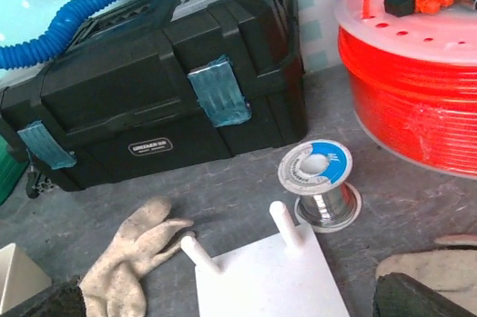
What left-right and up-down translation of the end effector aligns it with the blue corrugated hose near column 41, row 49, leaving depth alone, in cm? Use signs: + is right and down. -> -21.5, -1.8
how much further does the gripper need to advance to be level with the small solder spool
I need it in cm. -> 20.9
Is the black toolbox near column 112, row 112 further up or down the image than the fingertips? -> up
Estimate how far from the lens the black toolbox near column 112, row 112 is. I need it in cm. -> 40.7
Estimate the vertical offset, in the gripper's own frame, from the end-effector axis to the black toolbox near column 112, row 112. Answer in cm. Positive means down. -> 4.7
